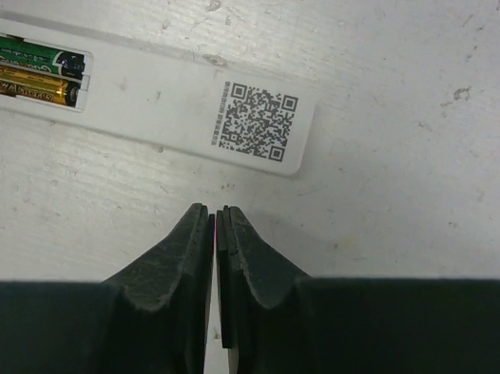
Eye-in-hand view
Operator: Could you tell me whether the QR code label would fit into a gap 0.05 metres wide?
Robot: Yes.
Operator: Estimate the real-world distance between the QR code label near [257, 110] and the green battery near [55, 62]. Answer in m.
Robot: Approximately 0.082 metres.
Operator: Give me the range from the camera to the green battery near [55, 62]. Answer in m.
Robot: Approximately 0.163 metres.
Operator: Range to the QR code label in m?
Robot: Approximately 0.157 metres.
